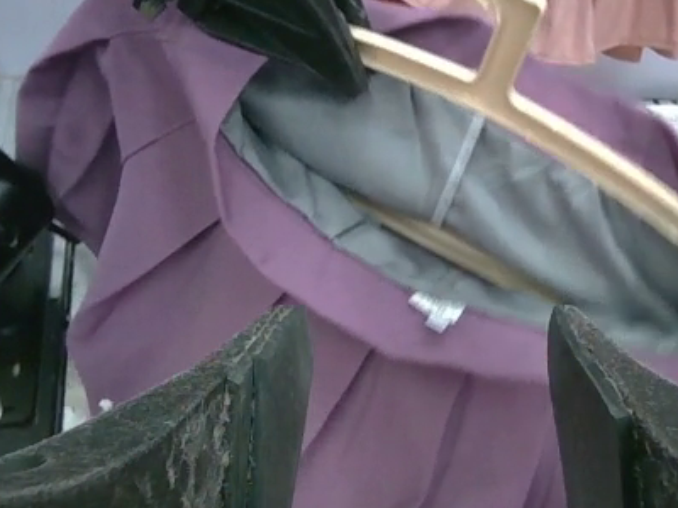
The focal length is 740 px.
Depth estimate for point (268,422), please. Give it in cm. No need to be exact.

12 centimetres

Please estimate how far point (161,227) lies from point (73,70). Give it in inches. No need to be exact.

5 inches

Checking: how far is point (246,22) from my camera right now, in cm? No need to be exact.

32 centimetres

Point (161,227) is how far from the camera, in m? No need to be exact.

0.35 metres

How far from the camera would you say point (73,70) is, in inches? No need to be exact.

16 inches

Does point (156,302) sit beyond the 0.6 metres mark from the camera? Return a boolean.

false

